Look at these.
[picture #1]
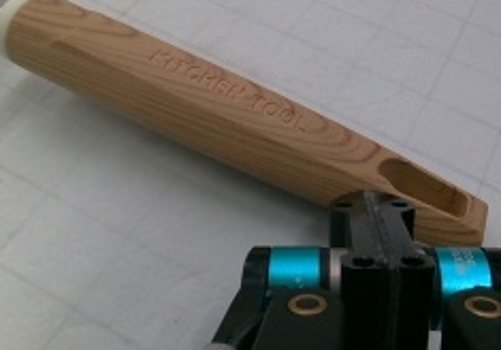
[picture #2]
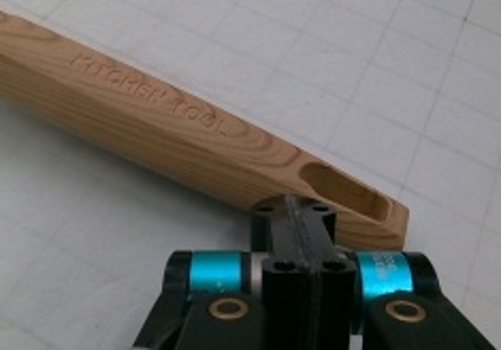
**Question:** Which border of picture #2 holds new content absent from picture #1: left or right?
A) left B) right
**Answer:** B) right

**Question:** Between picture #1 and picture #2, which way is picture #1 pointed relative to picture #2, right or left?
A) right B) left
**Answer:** B) left

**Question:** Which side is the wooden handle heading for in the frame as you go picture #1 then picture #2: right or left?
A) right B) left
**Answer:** B) left

